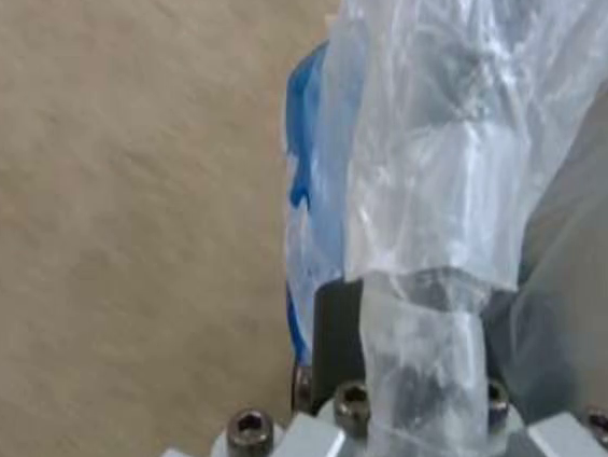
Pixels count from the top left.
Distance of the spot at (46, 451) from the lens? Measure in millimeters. The estimated depth of the spot at (46, 451) from the camera is 347 mm.
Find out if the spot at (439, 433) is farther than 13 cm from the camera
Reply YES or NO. NO
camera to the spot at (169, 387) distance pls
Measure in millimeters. The z-distance from the camera to the spot at (169, 387) is 371 mm.
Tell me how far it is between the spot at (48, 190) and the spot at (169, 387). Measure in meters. The actual distance between the spot at (48, 190) and the spot at (169, 387) is close to 0.145 m.
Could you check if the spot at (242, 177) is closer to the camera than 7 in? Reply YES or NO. NO
